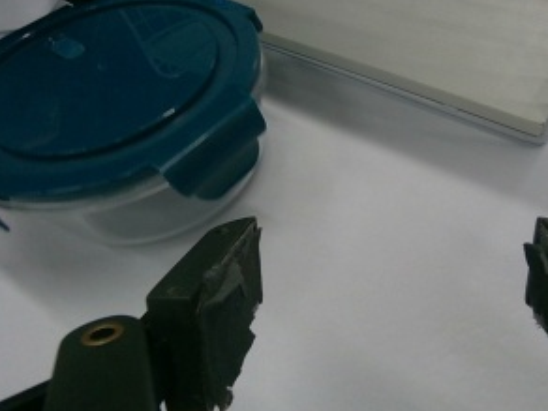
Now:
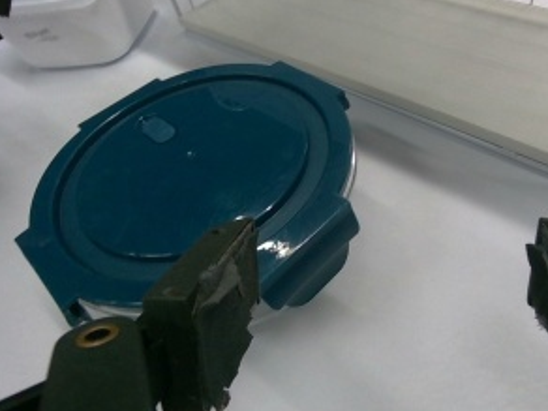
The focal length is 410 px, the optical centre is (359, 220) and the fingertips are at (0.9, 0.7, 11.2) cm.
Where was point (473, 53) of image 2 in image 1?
[413, 11]
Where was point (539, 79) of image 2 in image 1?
[480, 36]
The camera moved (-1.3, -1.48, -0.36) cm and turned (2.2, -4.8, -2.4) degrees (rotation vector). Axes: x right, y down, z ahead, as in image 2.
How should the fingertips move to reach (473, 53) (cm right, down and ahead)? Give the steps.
Same point in image 1: (413, 11)
Lens distortion: small
With the camera's turn undone = (413, 11) rotated by (-2.2, 4.8, 2.4) degrees = (455, 31)
Parallax in y = 31 - 53 = -22 px
Pixels from centre = 31 - 220 = -189 px
Depth = (focal length * move down - pixels from centre * move ahead) / parallax = (410 * (-1.48) - (-189) * (-0.36)) / (-22) = (-606.8 - 68.04) / (-22) = -674.84 / (-22) = 30.7 cm
Right of the camera ≈ 8.6 cm
Down from the camera ≈ -12.7 cm
Offset = (right, down, depth) - fingertips = (8.6, -12.7, 30.7) - (0.9, 0.7, 11.2) = (7.7, -13.4, 19.5) cm
Would the fingertips close on that exact spot? no
